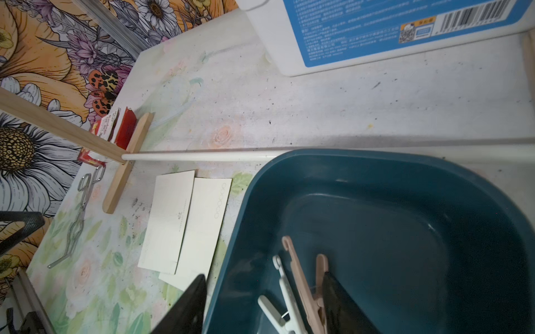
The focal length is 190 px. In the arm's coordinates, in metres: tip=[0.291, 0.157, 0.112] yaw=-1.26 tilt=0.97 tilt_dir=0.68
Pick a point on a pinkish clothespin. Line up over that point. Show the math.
Pinkish clothespin: at (301, 278)
Where the gripper would land: (314, 273)
Offset right in the image ≈ -0.006 m
Offset up in the image ≈ -0.003 m
Image right, in the arm's axes = (cos(yaw), sin(yaw)) = (cos(-1.26), sin(-1.26)) = (0.306, -0.952)
Image up, in the arm's axes = (-sin(yaw), cos(yaw)) = (0.952, 0.306)
Move = offset right · image right + offset up · image up = -0.006 · (0.306, -0.952) + (-0.003) · (0.952, 0.306) = (-0.005, 0.005) m
Target = tip + move = (0.291, 0.157) + (-0.005, 0.005) = (0.286, 0.162) m
Distance to move = √((-0.005)² + 0.005²) = 0.007 m
Lined up already (within 0.02 m)? 0.007 < 0.02, so yes
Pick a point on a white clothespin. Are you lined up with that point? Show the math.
White clothespin: at (289, 301)
Where the gripper would land: (314, 273)
Offset right in the image ≈ -0.021 m
Offset up in the image ≈ -0.022 m
Image right, in the arm's axes = (cos(yaw), sin(yaw)) = (cos(-1.26), sin(-1.26)) = (0.306, -0.952)
Image up, in the arm's axes = (-sin(yaw), cos(yaw)) = (0.952, 0.306)
Move = offset right · image right + offset up · image up = -0.021 · (0.306, -0.952) + (-0.022) · (0.952, 0.306) = (-0.027, 0.013) m
Target = tip + move = (0.291, 0.157) + (-0.027, 0.013) = (0.264, 0.170) m
Distance to move = √((-0.027)² + 0.013²) = 0.030 m
Lined up (within 0.02 m)? 0.030 ≥ 0.02, so no
